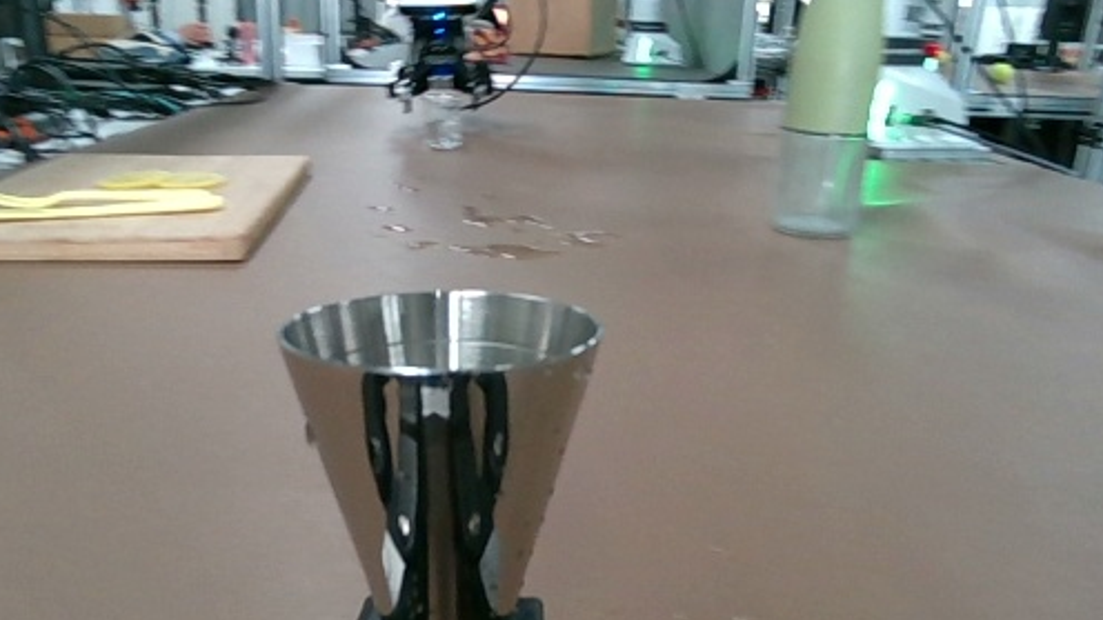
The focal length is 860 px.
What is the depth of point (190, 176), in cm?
73.8
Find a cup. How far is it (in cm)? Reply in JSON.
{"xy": [821, 167], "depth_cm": 68.6}
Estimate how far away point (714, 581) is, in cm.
26.7
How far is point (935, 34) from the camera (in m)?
1.15
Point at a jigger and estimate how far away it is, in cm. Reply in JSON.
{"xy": [441, 396], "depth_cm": 10.4}
